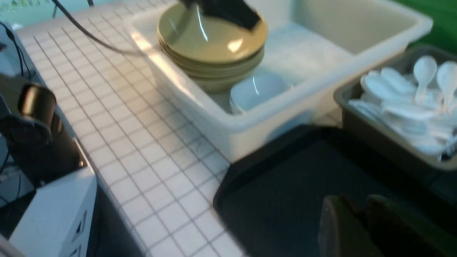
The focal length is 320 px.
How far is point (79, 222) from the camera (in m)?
0.569
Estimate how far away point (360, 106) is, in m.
0.555
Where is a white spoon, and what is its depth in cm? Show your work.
Location: (426, 66)
Endpoints: (414, 75), (430, 82)
Size in the image = √((430 - 414)² + (82 - 75)²) = 17 px
Physical size ≈ 3.1 cm
Distance = focal length · physical size / size in the image = 320 · 3.1 / 17 = 58.4 cm
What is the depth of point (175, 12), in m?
0.599
